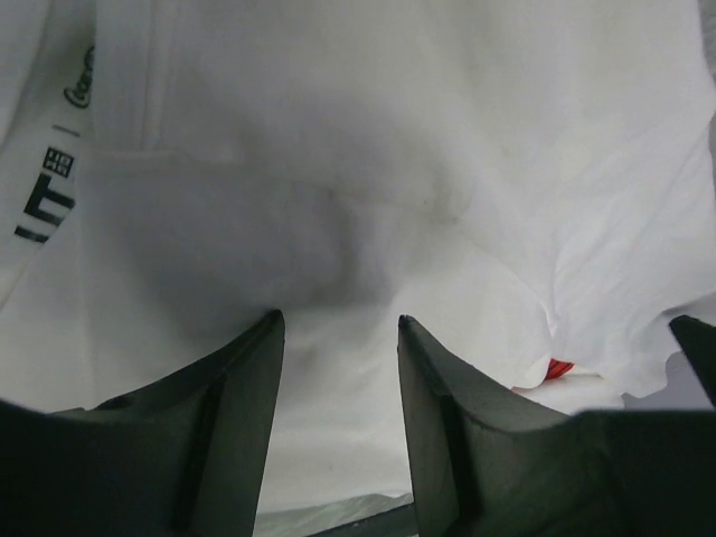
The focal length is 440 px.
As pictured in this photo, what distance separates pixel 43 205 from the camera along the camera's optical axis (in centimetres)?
9.2

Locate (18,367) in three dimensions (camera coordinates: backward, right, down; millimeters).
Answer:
(-115, -90, 26)

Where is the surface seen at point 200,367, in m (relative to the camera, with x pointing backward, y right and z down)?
(-0.096, -0.034, 0.021)

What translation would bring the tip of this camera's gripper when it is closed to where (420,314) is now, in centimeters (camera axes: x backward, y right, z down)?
(-2.7, 3.1, 0.0)

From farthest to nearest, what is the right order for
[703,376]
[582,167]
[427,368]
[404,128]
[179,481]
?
[703,376] → [582,167] → [404,128] → [427,368] → [179,481]

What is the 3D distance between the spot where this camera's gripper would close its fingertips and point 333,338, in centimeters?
1.5

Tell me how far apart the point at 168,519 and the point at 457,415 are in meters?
0.049

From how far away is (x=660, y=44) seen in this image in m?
0.141

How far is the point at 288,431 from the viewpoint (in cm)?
19.1

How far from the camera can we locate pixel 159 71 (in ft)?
0.278

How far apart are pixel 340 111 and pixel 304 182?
0.021m

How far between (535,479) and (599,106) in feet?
0.484

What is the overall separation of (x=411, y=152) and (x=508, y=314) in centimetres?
11.7

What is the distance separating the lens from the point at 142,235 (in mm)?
107

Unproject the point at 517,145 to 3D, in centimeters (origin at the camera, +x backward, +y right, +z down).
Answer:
(-14.4, 5.3, -4.2)

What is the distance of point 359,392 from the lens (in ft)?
0.625

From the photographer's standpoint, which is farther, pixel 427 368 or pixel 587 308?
pixel 587 308

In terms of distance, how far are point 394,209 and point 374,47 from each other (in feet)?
0.158

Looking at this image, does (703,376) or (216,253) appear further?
(703,376)

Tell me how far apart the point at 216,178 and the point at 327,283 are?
5.2 cm

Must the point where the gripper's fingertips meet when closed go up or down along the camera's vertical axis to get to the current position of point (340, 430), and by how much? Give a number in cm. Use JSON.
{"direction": "down", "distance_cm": 5.8}

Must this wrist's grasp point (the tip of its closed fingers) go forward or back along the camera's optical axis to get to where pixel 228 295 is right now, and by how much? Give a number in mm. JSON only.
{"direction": "back", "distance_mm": 20}

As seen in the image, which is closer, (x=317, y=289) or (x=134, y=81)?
(x=134, y=81)

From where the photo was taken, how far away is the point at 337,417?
0.198m

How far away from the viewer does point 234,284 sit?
0.128 metres

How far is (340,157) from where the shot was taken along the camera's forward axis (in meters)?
0.114

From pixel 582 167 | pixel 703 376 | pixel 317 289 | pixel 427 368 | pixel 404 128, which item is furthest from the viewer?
pixel 703 376
